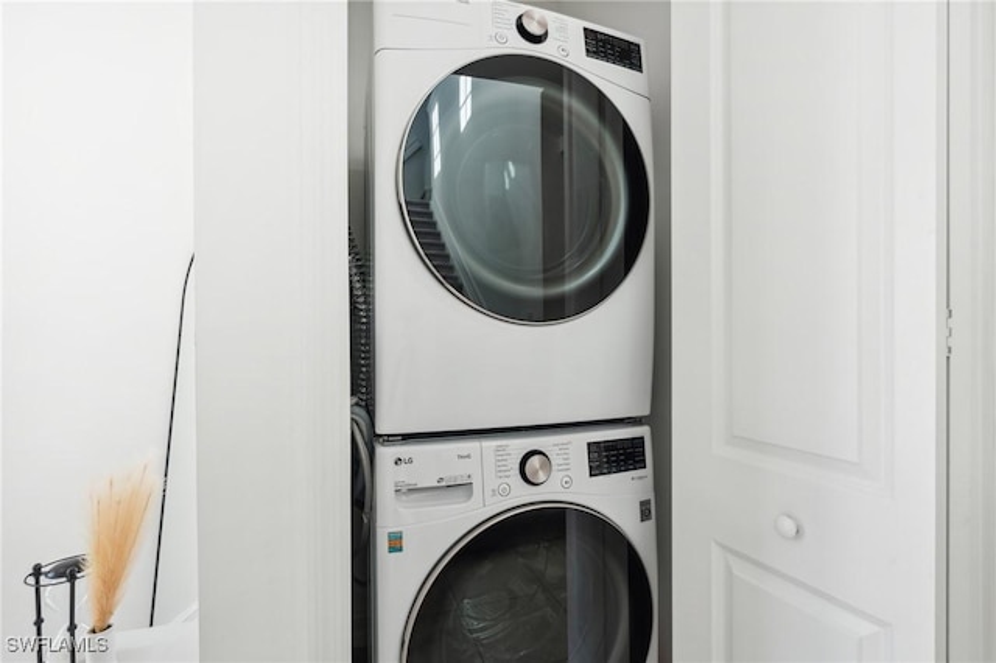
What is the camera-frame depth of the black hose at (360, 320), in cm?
120.1
